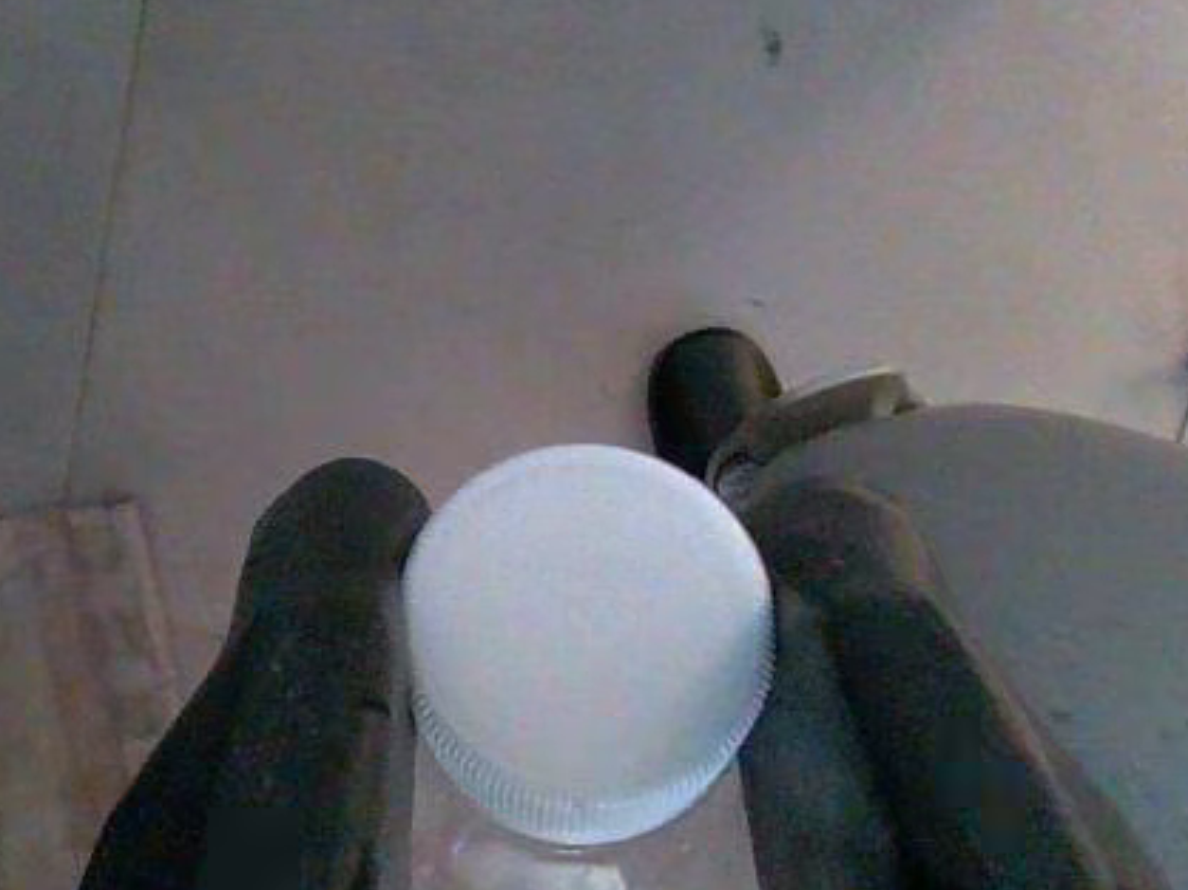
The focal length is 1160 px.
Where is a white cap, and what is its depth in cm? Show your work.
Pixel: (584, 590)
Endpoints: (588, 447), (588, 843)
Apparent size = 843 − 447 = 396 px
True size ≈ 3.0 cm
Depth = focal length × true size / apparent size = 1160 × 3.0 / 396 = 8.8 cm
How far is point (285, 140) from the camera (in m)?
0.614
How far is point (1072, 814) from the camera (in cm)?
6.2
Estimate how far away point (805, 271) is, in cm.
59.8
